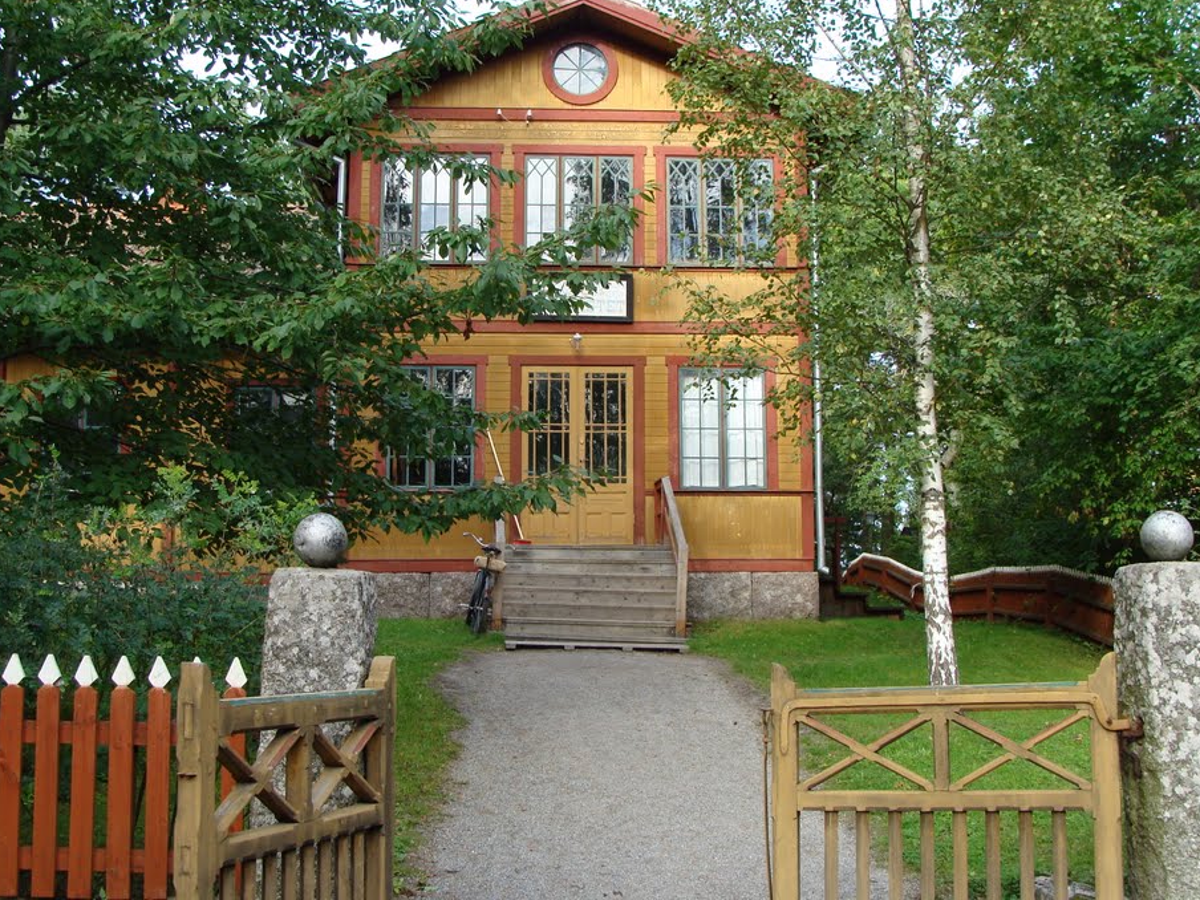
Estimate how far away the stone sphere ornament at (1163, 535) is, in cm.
497.7
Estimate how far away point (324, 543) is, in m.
4.93
